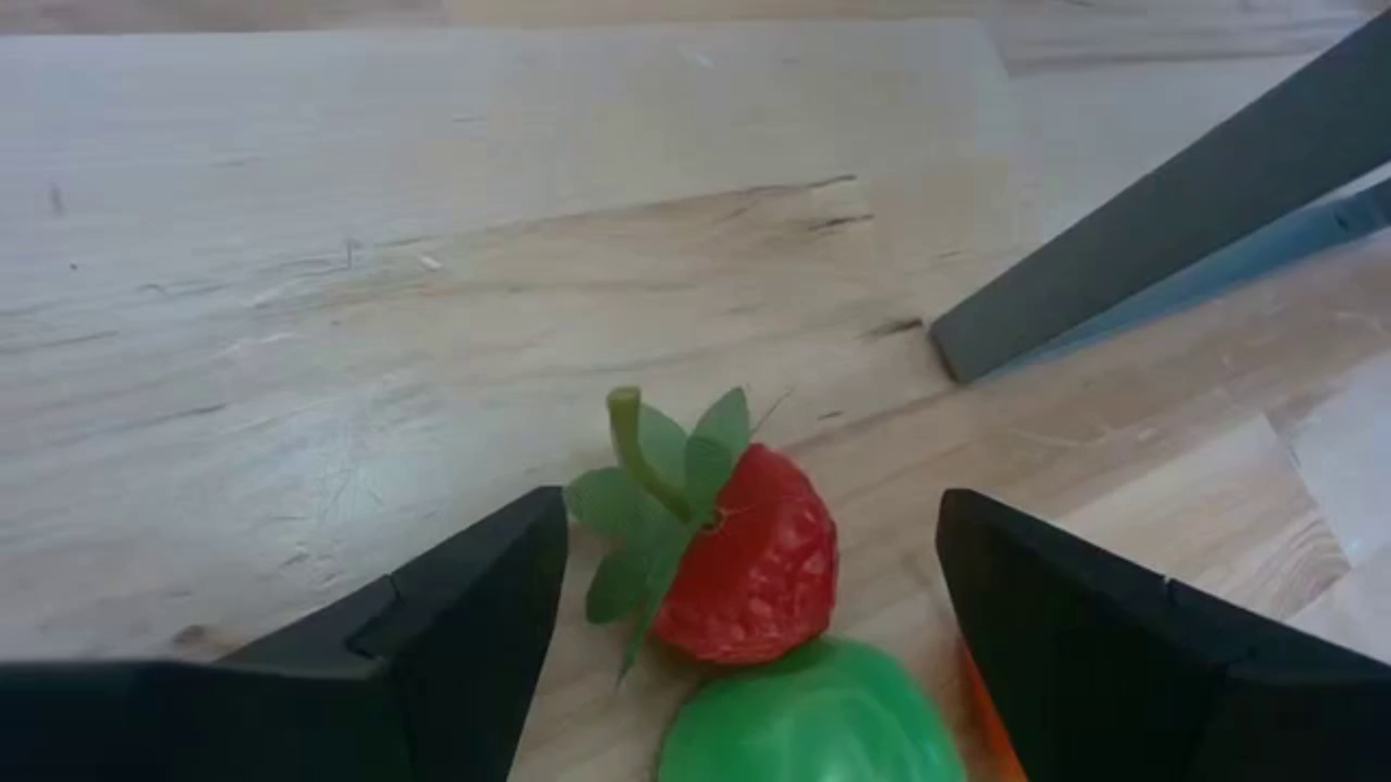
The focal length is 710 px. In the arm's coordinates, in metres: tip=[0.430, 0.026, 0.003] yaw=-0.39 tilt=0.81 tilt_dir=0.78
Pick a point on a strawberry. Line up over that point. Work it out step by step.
Strawberry: pixel (744, 557)
Going straight down, the gripper lands at: (765, 520)
Error right in the image ≈ -0.010 m
Error up in the image ≈ -0.008 m
Image right, in the arm's axes = (cos(yaw), sin(yaw)) = (cos(-0.39), sin(-0.39)) = (0.925, -0.380)
Image up, in the arm's axes = (-sin(yaw), cos(yaw)) = (0.380, 0.925)
Move = error right × image right + error up × image up = -0.010 × (0.925, -0.380) + (-0.008) × (0.380, 0.925) = (-0.012, -0.004) m
Goal = tip + move = (0.430, 0.026) + (-0.012, -0.004) = (0.418, 0.022) m
Distance to move = √((-0.012)² + (-0.004)²) = 0.013 m
Already lined up (within 0.02 m)? 0.013 < 0.02, so yes
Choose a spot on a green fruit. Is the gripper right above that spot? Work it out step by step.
Green fruit: pixel (809, 717)
Going straight down, the gripper lands at: (765, 520)
Error right in the image ≈ 0.004 m
Error up in the image ≈ -0.029 m
Image right, in the arm's axes = (cos(yaw), sin(yaw)) = (cos(-0.39), sin(-0.39)) = (0.925, -0.380)
Image up, in the arm's axes = (-sin(yaw), cos(yaw)) = (0.380, 0.925)
Move = error right × image right + error up × image up = 0.004 × (0.925, -0.380) + (-0.029) × (0.380, 0.925) = (-0.007, -0.028) m
Goal = tip + move = (0.430, 0.026) + (-0.007, -0.028) = (0.423, -0.002) m
Distance to move = √((-0.007)² + (-0.028)²) = 0.029 m
Lined up (within 0.02 m)? 0.029 ≥ 0.02, so no
